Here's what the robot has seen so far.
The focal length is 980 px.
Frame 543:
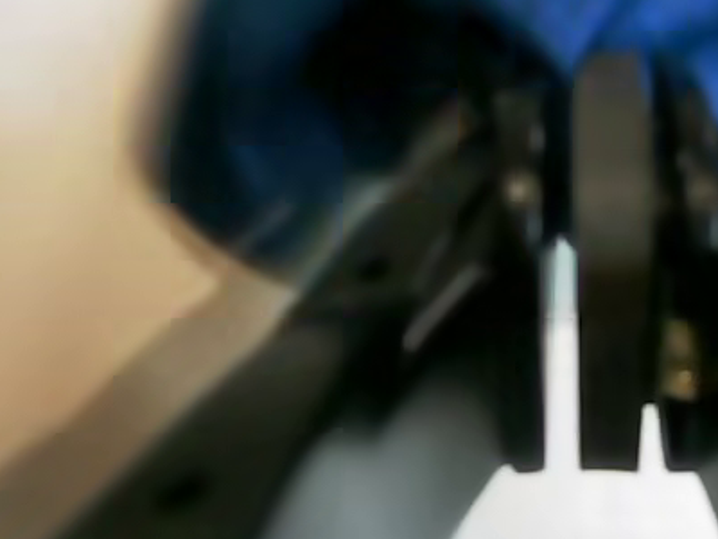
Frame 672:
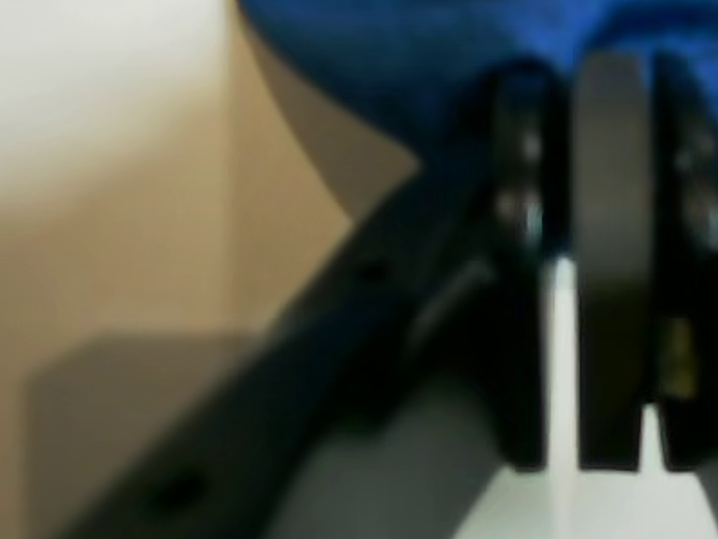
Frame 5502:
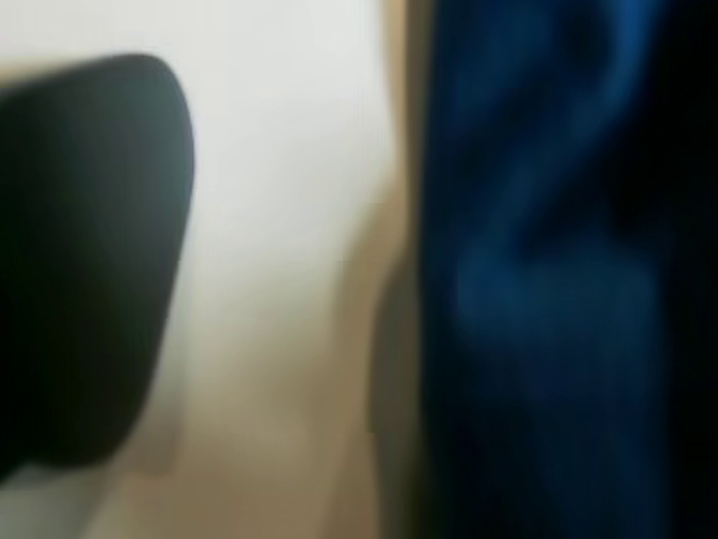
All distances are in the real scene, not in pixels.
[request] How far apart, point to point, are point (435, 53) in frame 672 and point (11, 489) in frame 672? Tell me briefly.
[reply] 10.5 cm
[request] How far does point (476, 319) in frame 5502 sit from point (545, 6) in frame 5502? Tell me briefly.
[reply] Best guess: 3.2 cm.
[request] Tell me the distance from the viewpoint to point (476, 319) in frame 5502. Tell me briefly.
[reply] Estimated at 9.6 cm.
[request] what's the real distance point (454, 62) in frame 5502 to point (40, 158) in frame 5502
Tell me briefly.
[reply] Around 4.8 cm, point to point.
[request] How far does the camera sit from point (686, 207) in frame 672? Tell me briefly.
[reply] I'd estimate 8.9 cm.
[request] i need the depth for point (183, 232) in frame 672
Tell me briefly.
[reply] Its depth is about 17.0 cm.
